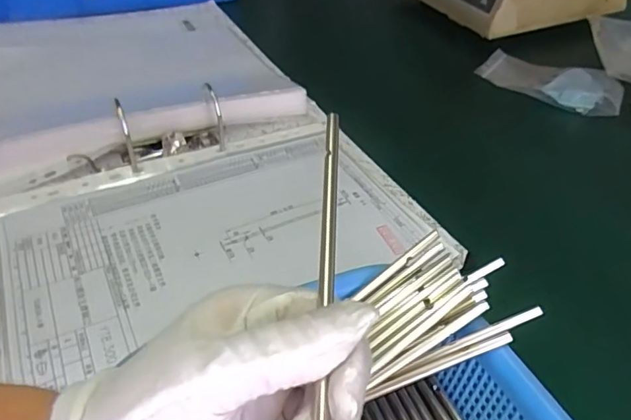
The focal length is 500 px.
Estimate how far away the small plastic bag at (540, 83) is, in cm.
66.8
